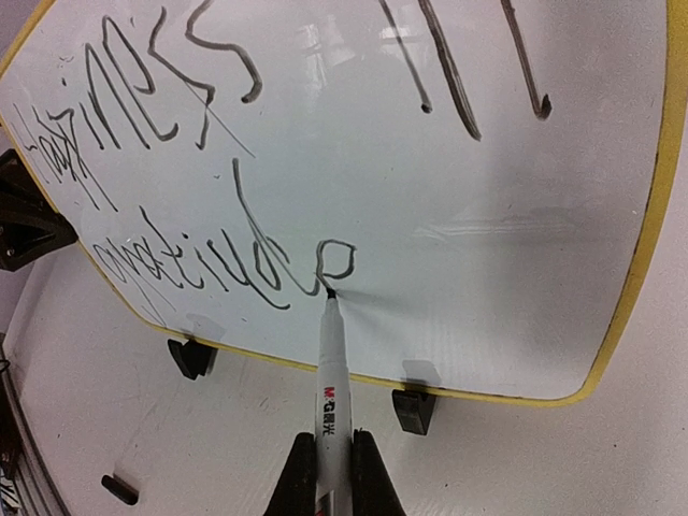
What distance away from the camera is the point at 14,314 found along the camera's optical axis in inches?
18.38

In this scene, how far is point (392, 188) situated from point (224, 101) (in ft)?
0.17

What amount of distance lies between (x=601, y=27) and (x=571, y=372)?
11.8cm

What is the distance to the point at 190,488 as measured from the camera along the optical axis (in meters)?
0.21

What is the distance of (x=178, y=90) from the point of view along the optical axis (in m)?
0.10

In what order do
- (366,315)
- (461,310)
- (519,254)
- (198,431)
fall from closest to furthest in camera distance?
(519,254)
(461,310)
(366,315)
(198,431)

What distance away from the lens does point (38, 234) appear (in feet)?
0.67

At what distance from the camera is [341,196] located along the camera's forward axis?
10.4cm

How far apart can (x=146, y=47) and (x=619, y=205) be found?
0.440ft

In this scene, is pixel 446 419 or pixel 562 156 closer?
pixel 562 156

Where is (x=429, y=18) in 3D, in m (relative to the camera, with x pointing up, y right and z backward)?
(0.047, 0.018, -0.061)

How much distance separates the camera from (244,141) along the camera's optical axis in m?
0.10

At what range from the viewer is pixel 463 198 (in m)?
0.09

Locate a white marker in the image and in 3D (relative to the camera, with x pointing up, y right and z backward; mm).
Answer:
[330, 376], at (-34, -2, -104)

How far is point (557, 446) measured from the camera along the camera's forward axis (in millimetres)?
144

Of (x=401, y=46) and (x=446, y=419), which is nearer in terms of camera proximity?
(x=401, y=46)

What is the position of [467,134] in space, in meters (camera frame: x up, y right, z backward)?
(0.028, 0.029, -0.076)

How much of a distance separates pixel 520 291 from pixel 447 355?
4.9 cm
